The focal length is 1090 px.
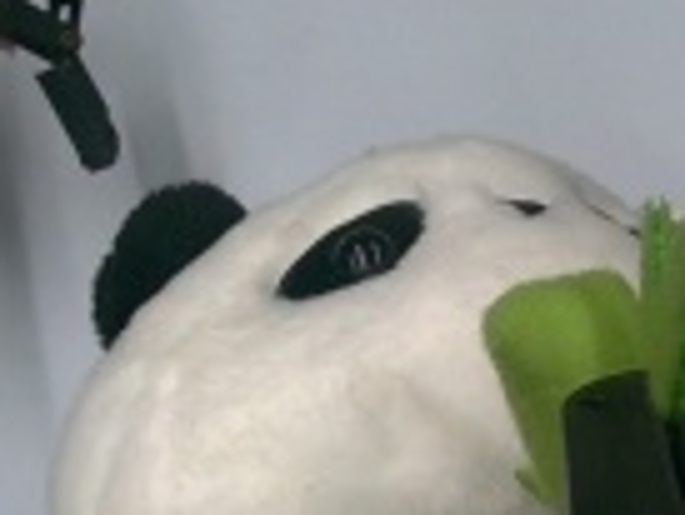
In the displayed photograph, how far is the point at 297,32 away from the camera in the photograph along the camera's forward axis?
556mm

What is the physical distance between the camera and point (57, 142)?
0.526 m

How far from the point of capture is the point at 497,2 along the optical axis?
0.564 meters

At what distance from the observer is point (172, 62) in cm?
55.0

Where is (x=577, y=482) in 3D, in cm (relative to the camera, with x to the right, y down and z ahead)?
(1.8, 1.8, 8.2)

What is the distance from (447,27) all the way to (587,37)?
70mm

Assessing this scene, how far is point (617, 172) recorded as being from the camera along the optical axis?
1.659 feet

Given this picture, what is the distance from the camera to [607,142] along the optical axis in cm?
51.5

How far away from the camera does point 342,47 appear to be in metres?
0.551

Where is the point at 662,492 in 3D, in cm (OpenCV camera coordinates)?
(2.4, 1.8, 8.0)

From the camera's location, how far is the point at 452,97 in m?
0.533

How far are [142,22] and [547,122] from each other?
20.0 cm

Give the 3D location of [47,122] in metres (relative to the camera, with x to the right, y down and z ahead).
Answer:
(-0.129, -0.059, 0.533)

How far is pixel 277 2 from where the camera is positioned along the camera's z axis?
0.567 meters
